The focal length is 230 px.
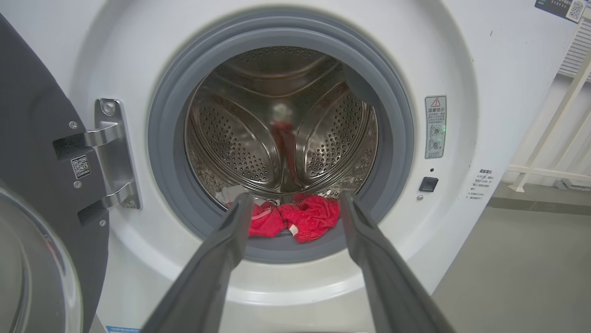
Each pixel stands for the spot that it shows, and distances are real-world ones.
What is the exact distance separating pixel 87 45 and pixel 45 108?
7.3cm

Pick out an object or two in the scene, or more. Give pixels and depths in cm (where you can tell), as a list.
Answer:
- shiny perforated steel drum (230, 143): 61.3 cm
- polished metal hinge (113, 153): 24.8 cm
- washing machine door (37, 114)

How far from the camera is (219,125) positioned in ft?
1.92

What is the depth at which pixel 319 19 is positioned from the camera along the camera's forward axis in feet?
0.70

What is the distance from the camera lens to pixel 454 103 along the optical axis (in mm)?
257

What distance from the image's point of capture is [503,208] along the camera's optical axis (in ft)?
3.85

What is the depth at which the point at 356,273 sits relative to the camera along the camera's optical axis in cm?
36.8

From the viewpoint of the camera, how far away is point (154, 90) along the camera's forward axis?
0.768 feet

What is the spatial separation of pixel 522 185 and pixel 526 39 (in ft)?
4.78

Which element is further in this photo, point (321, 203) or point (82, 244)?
point (321, 203)

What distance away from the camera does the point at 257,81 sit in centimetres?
52.8

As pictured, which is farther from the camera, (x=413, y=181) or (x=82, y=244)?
(x=413, y=181)

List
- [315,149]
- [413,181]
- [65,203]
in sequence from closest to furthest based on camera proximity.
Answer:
[65,203] < [413,181] < [315,149]

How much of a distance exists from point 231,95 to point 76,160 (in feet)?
1.27

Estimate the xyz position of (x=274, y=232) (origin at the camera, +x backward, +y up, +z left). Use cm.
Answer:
(-37.6, -11.9, 3.4)

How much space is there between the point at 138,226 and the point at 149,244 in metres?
0.03

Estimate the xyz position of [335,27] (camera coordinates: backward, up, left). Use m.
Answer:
(-0.215, 0.130, -0.040)

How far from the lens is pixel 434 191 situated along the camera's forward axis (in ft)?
1.01
